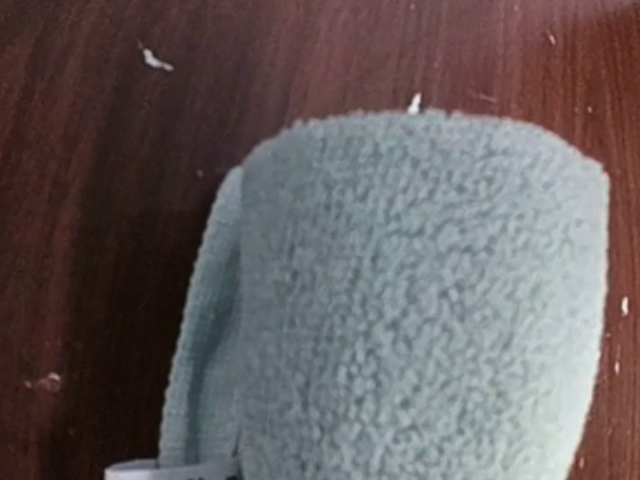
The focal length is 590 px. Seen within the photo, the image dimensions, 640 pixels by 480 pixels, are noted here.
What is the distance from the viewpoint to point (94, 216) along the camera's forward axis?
95 millimetres

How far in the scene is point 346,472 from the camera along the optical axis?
2.43 inches

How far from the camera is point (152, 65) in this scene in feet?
0.351

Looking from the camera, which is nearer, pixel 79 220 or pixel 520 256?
pixel 520 256

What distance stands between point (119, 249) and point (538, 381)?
0.231 ft

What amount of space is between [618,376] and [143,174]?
0.562 ft

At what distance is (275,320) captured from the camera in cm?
7.0

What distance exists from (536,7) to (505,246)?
0.579 feet

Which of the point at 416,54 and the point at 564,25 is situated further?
the point at 564,25

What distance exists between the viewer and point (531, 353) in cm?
6.3

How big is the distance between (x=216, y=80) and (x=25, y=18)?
0.132ft

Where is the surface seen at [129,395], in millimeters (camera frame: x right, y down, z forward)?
(-32, 25, 92)

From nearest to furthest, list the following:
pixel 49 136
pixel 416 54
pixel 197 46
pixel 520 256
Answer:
1. pixel 520 256
2. pixel 49 136
3. pixel 197 46
4. pixel 416 54

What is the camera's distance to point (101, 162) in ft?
0.321

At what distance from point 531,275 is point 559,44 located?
178 millimetres

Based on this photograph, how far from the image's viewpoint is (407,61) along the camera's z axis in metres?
0.150

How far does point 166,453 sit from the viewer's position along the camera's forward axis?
0.086 metres

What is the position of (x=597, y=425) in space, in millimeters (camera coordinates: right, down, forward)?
(92, 60, 171)

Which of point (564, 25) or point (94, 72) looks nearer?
point (94, 72)

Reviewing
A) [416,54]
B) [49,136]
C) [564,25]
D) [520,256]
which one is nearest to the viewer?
[520,256]

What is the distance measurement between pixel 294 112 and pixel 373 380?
0.249 ft

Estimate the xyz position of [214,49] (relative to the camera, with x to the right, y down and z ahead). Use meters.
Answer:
(-0.022, -0.039, 0.116)

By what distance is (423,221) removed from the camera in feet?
0.216
